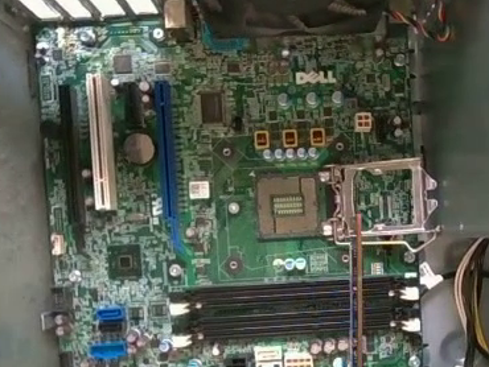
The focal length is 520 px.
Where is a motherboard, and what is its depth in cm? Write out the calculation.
Position in the image: (214, 166)
Opposite edges: (51, 210), (429, 199)
Apparent size = √((429 - 51)² + (210 - 199)²) = 378 px
Real size ≈ 24.6 cm
Depth = focal length · real size / apparent size = 520 · 24.6 / 378 = 33.8 cm
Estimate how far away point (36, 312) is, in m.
0.33
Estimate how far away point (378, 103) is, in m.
0.35
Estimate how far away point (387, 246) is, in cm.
34.3
